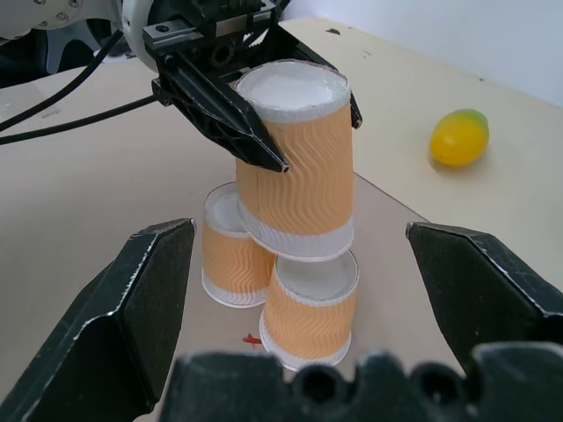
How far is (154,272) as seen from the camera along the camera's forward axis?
0.07 meters

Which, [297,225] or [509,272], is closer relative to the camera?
[509,272]

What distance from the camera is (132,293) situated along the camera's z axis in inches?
2.41

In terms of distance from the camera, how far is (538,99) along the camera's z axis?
58.3cm

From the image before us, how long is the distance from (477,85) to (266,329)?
0.64 metres

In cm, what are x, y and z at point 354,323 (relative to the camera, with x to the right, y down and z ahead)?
(6.4, 9.3, 28.5)

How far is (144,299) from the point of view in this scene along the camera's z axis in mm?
65

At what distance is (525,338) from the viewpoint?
6.1 centimetres

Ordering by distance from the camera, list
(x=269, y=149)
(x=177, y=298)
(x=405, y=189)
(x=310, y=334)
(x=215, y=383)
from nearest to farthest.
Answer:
1. (x=215, y=383)
2. (x=177, y=298)
3. (x=269, y=149)
4. (x=310, y=334)
5. (x=405, y=189)

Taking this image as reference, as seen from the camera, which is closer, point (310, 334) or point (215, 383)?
point (215, 383)

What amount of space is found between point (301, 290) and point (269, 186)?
0.08 meters

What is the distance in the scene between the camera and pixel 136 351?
62mm

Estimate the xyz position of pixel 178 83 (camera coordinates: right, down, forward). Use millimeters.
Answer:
(-44, -56, 153)

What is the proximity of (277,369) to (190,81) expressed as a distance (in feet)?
0.45

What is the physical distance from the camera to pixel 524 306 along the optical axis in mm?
60

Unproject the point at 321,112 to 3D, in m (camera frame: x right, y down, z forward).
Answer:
(0.019, -0.042, 0.148)

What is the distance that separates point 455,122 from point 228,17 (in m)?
0.35

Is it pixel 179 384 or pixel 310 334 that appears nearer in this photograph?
pixel 179 384

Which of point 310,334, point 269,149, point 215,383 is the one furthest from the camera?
point 310,334

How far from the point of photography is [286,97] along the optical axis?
0.15 metres

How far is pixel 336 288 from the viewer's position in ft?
0.71

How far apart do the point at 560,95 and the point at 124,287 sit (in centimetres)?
72.6

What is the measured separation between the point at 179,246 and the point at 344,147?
0.10 meters
